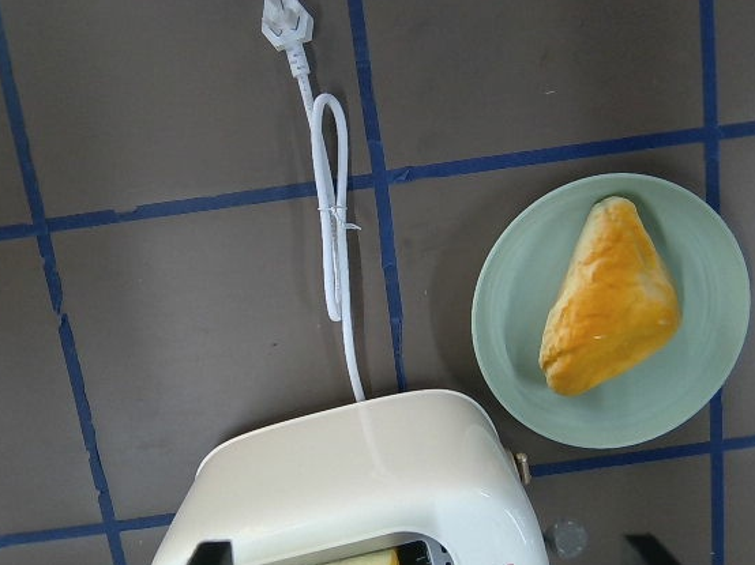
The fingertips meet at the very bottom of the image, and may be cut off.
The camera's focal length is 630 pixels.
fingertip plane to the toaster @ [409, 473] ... 18.9 centimeters
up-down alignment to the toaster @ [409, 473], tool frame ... 4.3 centimeters down
